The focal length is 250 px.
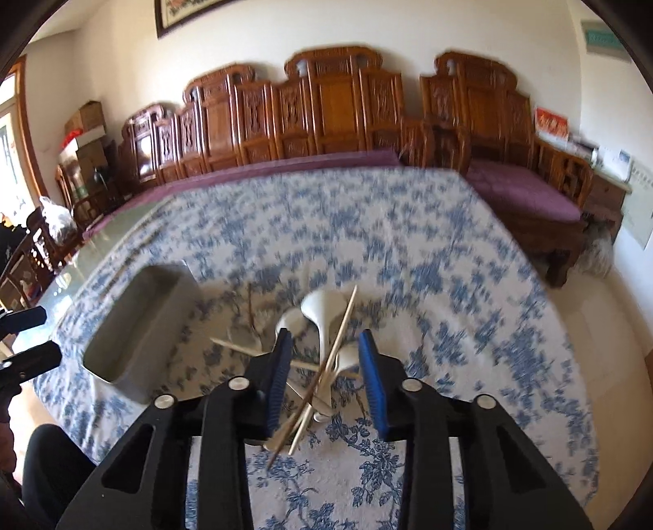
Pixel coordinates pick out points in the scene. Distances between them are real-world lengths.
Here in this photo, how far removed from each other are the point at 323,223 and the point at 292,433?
0.362 meters

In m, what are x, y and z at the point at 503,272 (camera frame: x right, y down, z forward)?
(0.272, -0.005, 0.314)

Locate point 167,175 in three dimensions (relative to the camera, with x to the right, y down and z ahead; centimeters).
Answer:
(-110.0, -69.9, 141.0)

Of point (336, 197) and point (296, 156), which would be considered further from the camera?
point (296, 156)

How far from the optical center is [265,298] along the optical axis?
0.334m

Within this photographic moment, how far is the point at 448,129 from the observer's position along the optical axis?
0.699 m

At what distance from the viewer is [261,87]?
1.088 meters

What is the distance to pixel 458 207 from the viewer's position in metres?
0.470

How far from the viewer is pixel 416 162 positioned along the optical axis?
2.762 feet

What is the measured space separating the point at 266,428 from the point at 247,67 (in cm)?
161.2

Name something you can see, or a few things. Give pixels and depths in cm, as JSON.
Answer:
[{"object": "wooden chopstick", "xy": [335, 348], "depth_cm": 24.3}, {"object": "white spoon", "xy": [322, 321], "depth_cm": 27.1}]

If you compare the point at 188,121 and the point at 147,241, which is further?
the point at 188,121

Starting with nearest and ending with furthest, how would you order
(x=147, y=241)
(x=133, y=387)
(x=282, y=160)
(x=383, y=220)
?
(x=133, y=387) → (x=383, y=220) → (x=147, y=241) → (x=282, y=160)

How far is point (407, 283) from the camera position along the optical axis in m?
0.324

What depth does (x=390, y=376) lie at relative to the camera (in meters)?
0.085

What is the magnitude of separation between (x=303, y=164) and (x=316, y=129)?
0.776 ft

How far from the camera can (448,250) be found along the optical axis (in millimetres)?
367

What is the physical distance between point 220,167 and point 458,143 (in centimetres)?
130.2
